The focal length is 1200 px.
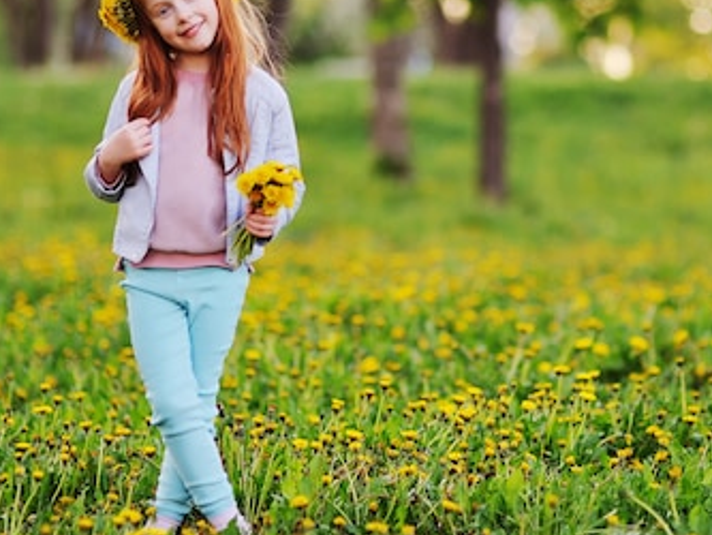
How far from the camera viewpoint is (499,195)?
13.2 meters

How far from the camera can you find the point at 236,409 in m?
4.59

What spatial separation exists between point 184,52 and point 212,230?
54 centimetres

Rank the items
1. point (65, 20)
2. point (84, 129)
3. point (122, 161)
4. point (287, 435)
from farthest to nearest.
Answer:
point (65, 20)
point (84, 129)
point (287, 435)
point (122, 161)

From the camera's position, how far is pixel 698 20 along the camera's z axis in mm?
43350

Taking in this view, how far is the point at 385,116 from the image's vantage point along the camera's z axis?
1526cm

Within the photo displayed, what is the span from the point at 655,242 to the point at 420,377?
6584 millimetres

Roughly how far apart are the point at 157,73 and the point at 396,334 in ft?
7.76

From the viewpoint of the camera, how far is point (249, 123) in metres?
3.47

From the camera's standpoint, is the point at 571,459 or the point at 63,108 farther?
the point at 63,108

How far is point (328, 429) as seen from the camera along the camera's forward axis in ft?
13.7

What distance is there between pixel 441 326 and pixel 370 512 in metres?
2.21

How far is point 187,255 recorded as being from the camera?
3.43 metres

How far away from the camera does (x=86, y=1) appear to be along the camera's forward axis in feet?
106

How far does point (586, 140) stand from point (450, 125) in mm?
2265

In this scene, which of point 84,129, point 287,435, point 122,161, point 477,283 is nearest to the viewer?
point 122,161

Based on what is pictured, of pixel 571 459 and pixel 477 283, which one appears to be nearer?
pixel 571 459

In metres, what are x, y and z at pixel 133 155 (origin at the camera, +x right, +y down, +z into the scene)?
(-0.60, -0.30, 3.30)

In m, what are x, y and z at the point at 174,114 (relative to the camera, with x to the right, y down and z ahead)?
(-0.52, -0.44, 3.46)

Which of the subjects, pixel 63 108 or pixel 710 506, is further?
pixel 63 108

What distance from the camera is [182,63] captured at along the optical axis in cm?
352

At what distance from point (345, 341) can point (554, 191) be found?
10.2 meters

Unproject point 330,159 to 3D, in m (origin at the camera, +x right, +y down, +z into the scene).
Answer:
(-0.35, -1.48, 16.51)
